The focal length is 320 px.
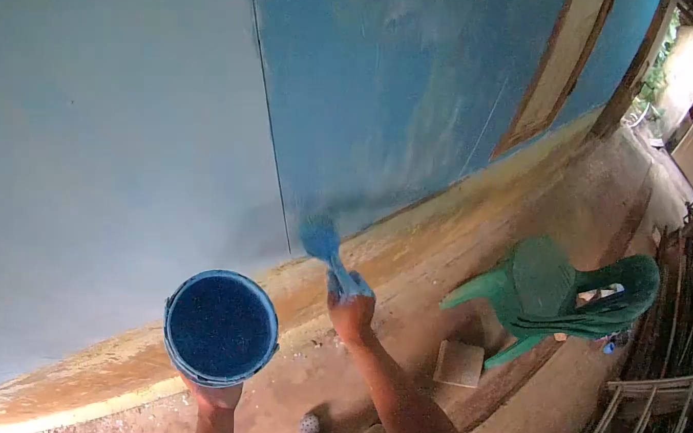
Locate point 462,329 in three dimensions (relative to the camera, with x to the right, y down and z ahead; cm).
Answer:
(61.0, 55.9, 145.9)

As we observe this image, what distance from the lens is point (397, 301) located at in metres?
1.53

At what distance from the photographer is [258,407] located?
1.16m

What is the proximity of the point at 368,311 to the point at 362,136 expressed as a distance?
296 millimetres

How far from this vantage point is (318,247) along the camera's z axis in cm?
57.4

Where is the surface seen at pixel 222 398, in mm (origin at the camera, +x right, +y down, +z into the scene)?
(-197, 305, 431)

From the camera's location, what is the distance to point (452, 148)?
0.71m

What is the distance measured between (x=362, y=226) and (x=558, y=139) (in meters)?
1.24

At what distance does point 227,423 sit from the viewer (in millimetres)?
406

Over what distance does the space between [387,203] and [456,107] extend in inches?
11.40

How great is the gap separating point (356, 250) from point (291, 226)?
0.35 m

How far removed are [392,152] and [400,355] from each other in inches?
45.39

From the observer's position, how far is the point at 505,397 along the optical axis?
1.34m

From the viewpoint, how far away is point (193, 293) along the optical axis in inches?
14.49

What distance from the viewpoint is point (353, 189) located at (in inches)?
24.57

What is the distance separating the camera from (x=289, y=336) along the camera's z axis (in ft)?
4.33

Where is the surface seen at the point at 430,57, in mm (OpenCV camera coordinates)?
(135, -242, 426)
